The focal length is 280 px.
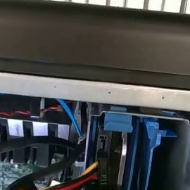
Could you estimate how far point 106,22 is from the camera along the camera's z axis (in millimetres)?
139

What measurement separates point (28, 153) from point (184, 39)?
157 millimetres

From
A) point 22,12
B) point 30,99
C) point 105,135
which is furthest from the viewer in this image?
point 30,99

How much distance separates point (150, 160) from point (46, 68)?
9.9 cm

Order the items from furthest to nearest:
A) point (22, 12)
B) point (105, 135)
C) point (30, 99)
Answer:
1. point (30, 99)
2. point (105, 135)
3. point (22, 12)

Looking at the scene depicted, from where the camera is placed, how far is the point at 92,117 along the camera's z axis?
0.536ft

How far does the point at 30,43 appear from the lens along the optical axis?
5.45 inches

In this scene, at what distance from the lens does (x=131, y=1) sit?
302 millimetres

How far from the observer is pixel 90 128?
166 millimetres

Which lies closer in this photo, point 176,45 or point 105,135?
point 176,45

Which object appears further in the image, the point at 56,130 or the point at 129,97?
the point at 56,130

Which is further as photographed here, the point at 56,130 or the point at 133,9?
the point at 56,130

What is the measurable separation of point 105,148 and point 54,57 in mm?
64

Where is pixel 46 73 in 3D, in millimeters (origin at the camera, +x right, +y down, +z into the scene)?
(-25, -11, 142)

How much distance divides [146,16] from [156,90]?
1.48 inches

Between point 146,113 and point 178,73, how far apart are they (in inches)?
1.16

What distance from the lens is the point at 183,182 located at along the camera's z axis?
19.4 cm

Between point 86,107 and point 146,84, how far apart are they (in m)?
0.081

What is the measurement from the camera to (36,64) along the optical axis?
14.1 cm

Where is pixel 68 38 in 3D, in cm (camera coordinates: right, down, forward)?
(-1.3, -2.8, 13.8)

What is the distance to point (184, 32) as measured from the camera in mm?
141

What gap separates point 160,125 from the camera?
202mm

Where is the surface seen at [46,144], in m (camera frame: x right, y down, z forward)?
(-0.036, 0.037, 0.205)
